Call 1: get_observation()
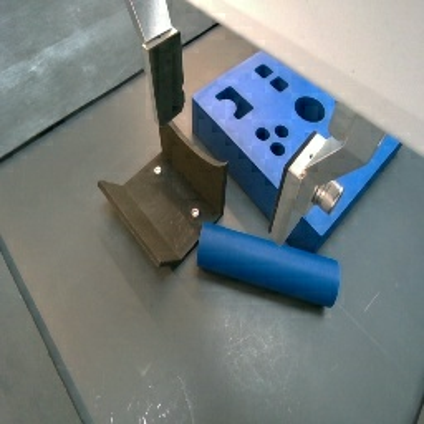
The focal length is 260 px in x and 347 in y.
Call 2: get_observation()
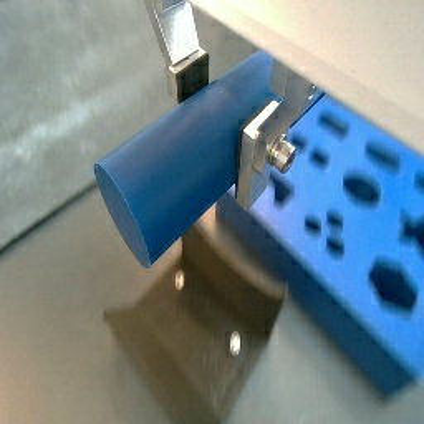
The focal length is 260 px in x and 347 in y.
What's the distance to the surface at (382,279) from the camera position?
Roughly 262 mm
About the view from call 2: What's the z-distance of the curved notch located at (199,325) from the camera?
Roughly 256 mm
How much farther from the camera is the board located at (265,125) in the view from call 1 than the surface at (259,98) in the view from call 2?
224 mm
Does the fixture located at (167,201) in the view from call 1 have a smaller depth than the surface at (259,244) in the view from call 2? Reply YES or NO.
NO
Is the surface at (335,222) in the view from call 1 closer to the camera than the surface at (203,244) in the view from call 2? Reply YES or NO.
NO
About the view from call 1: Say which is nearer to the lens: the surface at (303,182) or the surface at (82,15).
The surface at (303,182)
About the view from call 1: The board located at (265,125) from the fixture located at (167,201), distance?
Roughly 152 mm
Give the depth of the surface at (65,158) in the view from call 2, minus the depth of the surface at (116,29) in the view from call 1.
-108 mm
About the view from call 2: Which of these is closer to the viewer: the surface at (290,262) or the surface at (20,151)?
The surface at (290,262)
